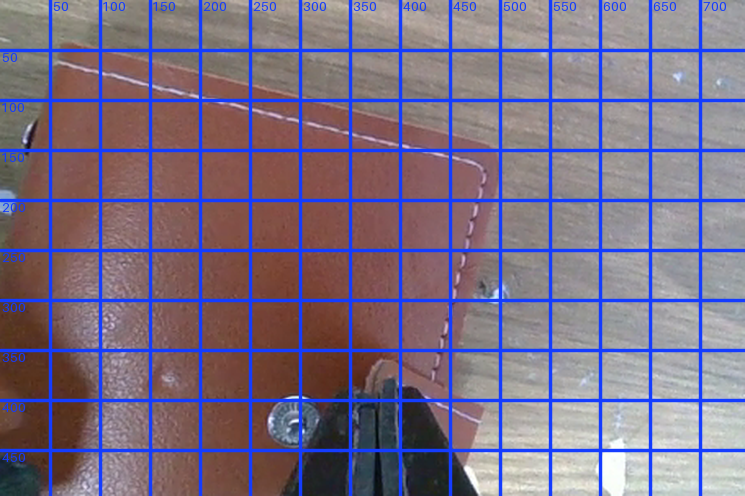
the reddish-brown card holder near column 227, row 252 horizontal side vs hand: Left.
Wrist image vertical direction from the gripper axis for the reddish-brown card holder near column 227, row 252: Up.
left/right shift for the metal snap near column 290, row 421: Left 14 millimeters.
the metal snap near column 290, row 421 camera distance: 100 millimeters.
